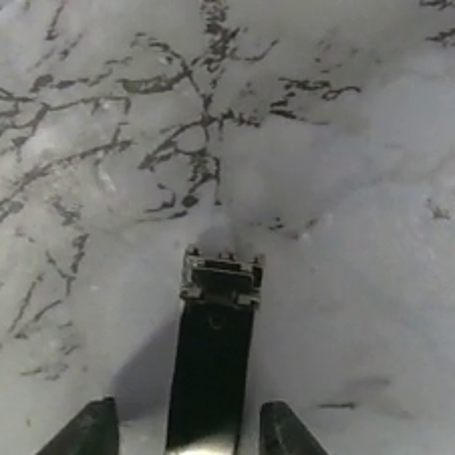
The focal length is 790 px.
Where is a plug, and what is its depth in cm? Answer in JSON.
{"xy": [210, 359], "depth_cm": 14.4}
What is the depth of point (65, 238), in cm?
14.4
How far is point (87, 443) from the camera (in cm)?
12.9
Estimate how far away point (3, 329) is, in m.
0.152
